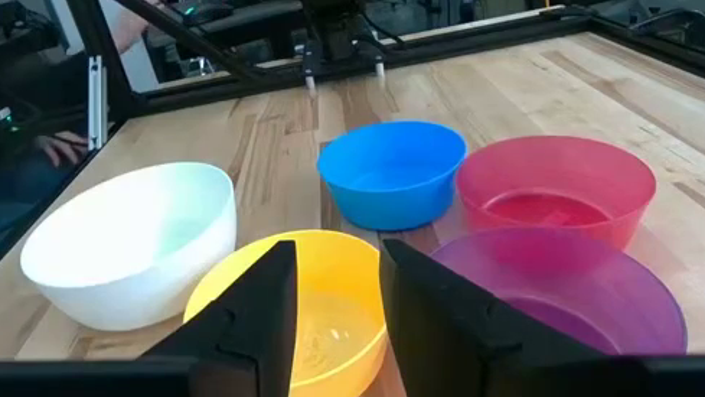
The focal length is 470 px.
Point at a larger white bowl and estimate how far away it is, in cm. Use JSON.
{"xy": [123, 250], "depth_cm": 39.6}
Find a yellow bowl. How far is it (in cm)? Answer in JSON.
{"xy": [340, 337], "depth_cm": 27.8}
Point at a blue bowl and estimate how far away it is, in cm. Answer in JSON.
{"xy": [388, 163], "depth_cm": 43.8}
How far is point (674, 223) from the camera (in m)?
0.315
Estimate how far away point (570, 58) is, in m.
0.619
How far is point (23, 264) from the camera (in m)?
0.302
